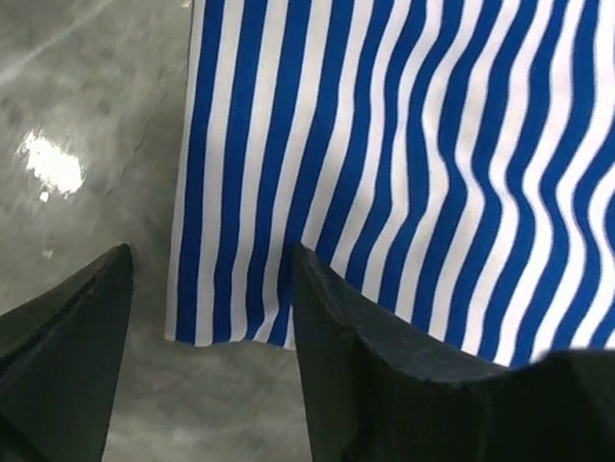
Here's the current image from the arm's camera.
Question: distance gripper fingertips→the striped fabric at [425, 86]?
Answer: Right now, the striped fabric at [425, 86] is 7.4 centimetres from the gripper tips.

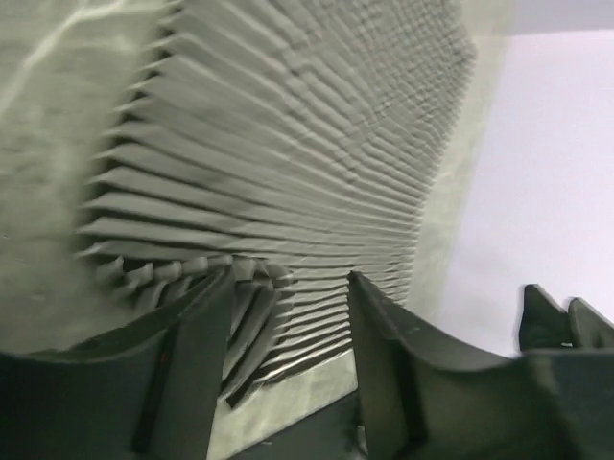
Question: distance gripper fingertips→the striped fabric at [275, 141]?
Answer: Right now, the striped fabric at [275, 141] is 10.1 centimetres from the gripper tips.

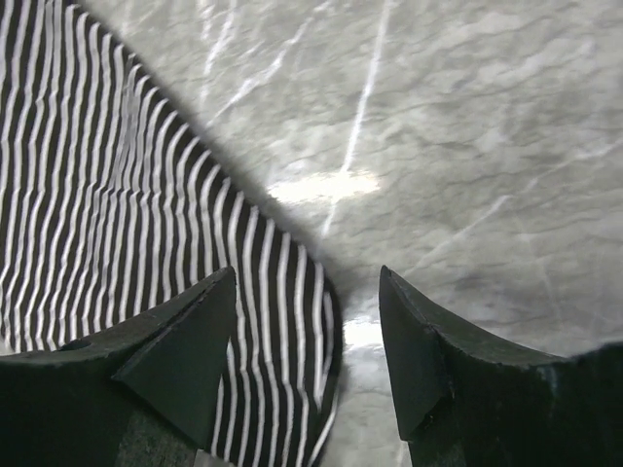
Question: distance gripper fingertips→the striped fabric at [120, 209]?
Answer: Right now, the striped fabric at [120, 209] is 18.6 centimetres from the gripper tips.

